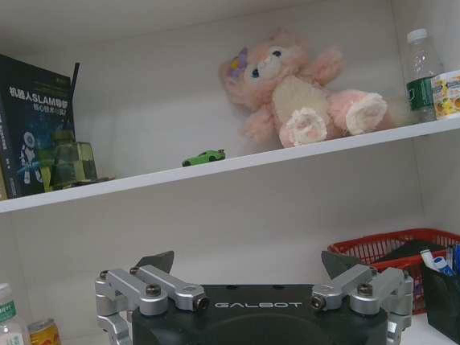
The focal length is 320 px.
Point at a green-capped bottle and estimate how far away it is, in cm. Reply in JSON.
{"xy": [0, 341], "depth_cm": 51.6}
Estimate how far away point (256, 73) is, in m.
0.64
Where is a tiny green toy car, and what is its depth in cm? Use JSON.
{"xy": [203, 156], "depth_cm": 57.5}
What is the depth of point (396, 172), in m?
0.73
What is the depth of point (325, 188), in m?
0.74
